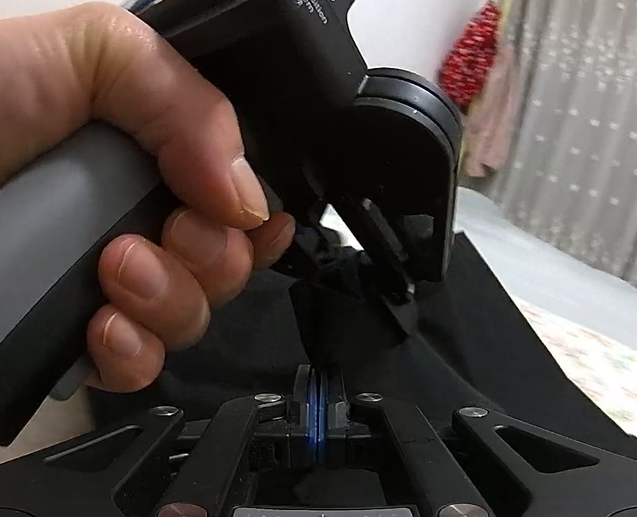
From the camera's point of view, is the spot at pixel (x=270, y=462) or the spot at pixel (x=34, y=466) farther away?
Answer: Looks like the spot at pixel (x=270, y=462).
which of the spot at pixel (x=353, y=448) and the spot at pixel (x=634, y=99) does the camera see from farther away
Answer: The spot at pixel (x=634, y=99), it's more distant.
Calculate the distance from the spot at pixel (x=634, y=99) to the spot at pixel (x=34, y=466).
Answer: My estimate is 89.4 inches.
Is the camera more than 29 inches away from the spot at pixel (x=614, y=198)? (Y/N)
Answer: Y
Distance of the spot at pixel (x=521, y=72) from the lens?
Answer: Roughly 77.5 inches.
